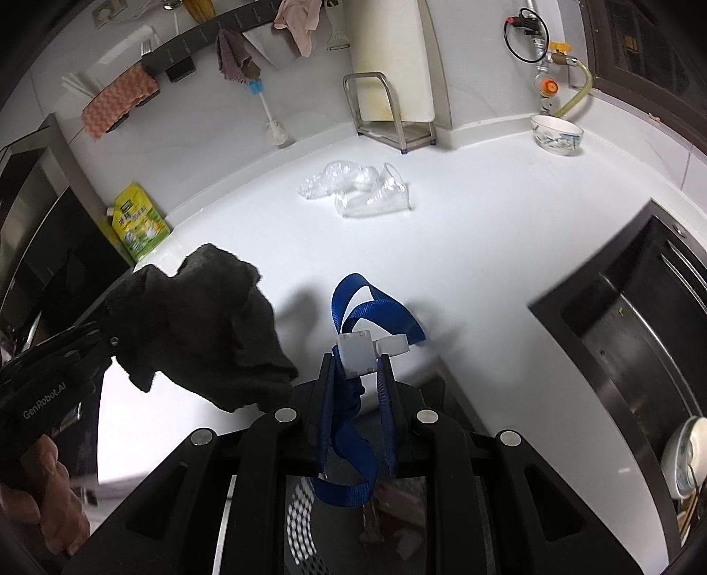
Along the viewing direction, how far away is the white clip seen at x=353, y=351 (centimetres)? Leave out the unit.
12.1

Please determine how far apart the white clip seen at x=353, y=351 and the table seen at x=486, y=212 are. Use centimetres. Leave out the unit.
27.9

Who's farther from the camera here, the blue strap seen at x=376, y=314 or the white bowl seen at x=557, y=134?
white bowl

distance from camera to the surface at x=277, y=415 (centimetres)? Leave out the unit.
7.7

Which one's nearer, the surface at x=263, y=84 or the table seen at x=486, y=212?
table seen at x=486, y=212

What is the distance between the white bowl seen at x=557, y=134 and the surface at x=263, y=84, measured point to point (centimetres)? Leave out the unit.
60.6

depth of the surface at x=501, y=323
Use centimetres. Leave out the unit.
21.0

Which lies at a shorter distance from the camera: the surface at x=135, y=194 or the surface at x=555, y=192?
surface at x=555, y=192

